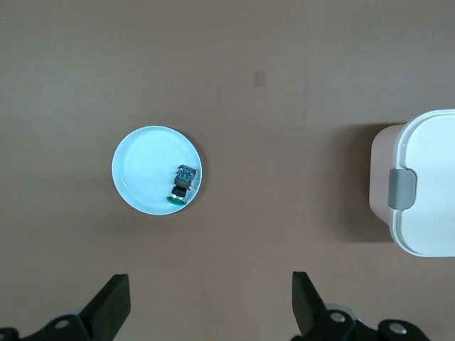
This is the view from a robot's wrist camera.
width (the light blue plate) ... 7.3 in.
